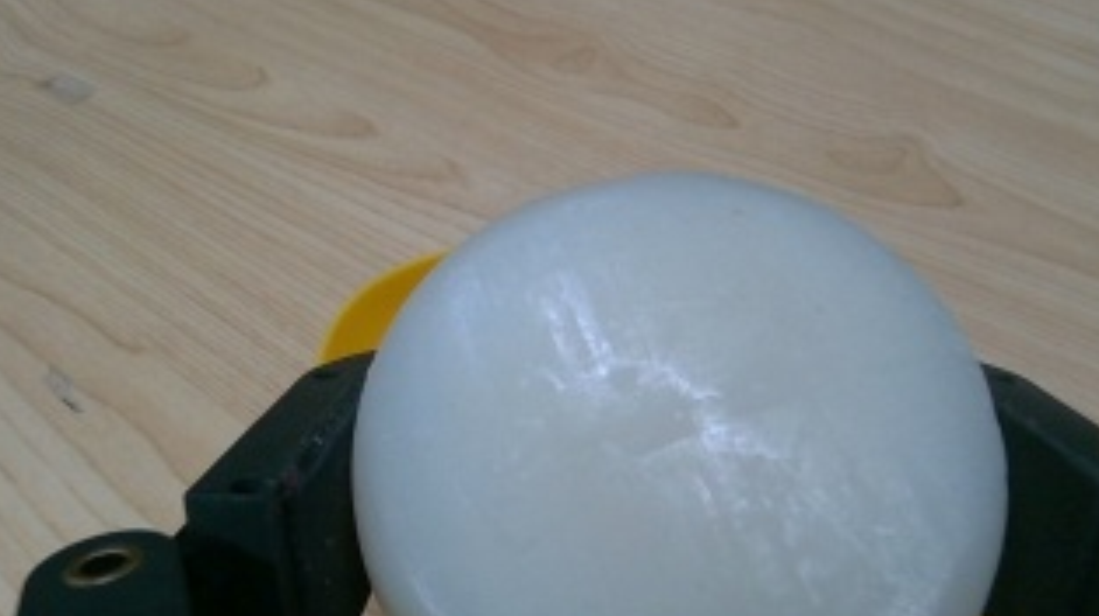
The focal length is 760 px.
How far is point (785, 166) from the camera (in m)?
0.220
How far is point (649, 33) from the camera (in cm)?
25.3
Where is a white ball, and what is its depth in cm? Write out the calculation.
Pixel: (680, 453)
Opposite edges: (355, 484), (1002, 484)
Size in pixels = 1002 - 355 = 647 px
True size ≈ 6.5 cm
Depth = focal length · true size / size in pixels = 760 · 6.5 / 647 = 7.6 cm
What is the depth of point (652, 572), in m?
0.068
